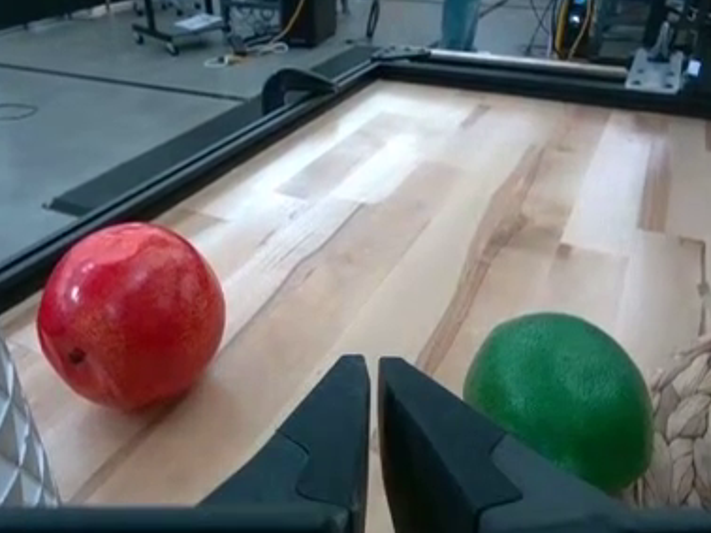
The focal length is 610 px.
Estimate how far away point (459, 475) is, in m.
0.065
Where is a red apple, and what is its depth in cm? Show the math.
Location: (130, 311)
Opposite edges: (66, 383), (198, 251)
Size in the image = √((198 - 66)² + (383 - 251)²) = 187 px
Real size ≈ 8.1 cm
Distance = focal length · real size / size in the image = 610 · 8.1 / 187 = 26.4 cm
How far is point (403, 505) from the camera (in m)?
0.085
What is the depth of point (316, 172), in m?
0.519
